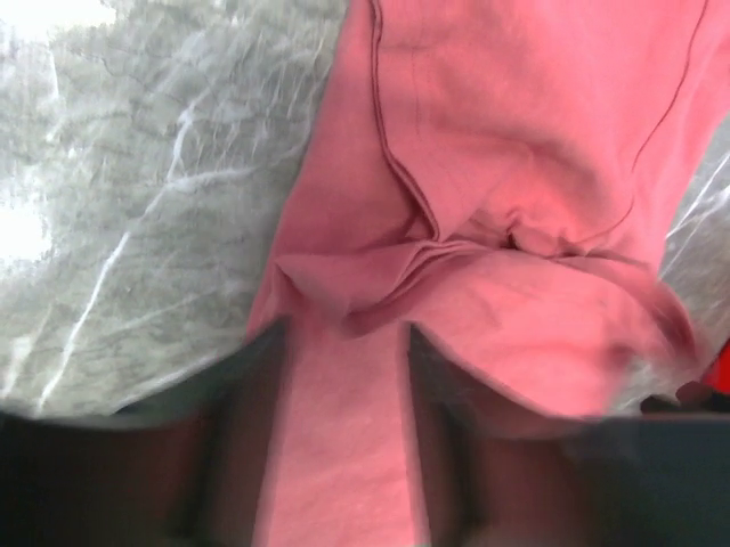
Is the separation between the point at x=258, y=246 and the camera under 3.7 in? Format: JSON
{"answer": false}
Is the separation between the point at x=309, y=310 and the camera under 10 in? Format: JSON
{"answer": true}
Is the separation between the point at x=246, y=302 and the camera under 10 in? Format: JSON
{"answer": true}
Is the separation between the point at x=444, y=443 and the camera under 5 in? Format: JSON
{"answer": true}
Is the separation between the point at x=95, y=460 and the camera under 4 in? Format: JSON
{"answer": true}
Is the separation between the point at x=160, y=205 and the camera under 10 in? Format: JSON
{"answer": true}
